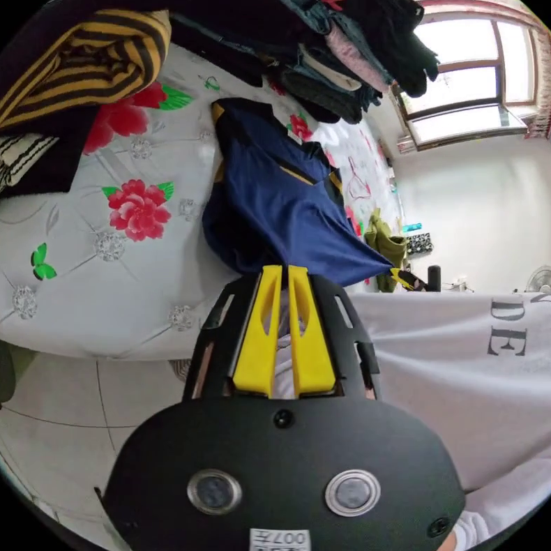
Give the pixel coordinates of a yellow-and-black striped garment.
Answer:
(84, 66)

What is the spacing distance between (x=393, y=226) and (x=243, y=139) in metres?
1.603

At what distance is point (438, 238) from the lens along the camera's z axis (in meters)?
1.680

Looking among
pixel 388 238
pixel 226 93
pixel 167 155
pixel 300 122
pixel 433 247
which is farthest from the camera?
pixel 433 247

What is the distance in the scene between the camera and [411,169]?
6.039ft

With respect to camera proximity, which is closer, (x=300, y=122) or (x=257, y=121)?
(x=257, y=121)

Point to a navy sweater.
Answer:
(268,205)

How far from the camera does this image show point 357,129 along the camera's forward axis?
1.060 meters

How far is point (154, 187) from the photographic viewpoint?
0.691 feet

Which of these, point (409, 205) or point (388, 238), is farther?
point (409, 205)

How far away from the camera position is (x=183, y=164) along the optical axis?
0.239 m

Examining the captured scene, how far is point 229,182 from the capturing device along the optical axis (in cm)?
26.1

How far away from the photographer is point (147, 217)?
8.03 inches

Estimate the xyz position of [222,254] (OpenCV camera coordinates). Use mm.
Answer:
(-70, -27, 255)

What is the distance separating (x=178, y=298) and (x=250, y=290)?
0.541 feet

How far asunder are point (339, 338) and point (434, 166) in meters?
2.747

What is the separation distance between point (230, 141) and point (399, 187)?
2495 millimetres

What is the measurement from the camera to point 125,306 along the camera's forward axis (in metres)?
0.177

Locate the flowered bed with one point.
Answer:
(91,289)

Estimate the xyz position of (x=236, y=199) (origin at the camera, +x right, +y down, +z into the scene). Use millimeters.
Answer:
(-54, -104, 253)
